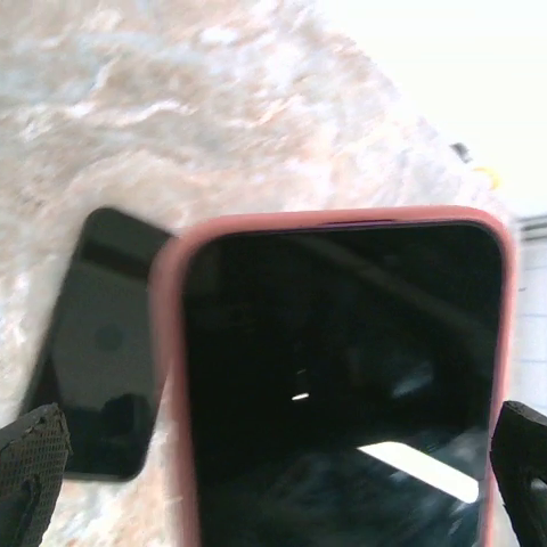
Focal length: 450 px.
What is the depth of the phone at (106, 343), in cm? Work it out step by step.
True span ≈ 14.7 cm
Edges: (71, 477), (139, 220)
Span in the image = √((139 − 71)² + (477 − 220)²) = 266 px
Distance from the camera = focal length × true span / span in the image = 450 × 14.7 / 266 = 24.9 cm
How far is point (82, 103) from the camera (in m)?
0.27
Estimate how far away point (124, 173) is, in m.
0.28
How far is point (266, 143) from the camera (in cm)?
36.2
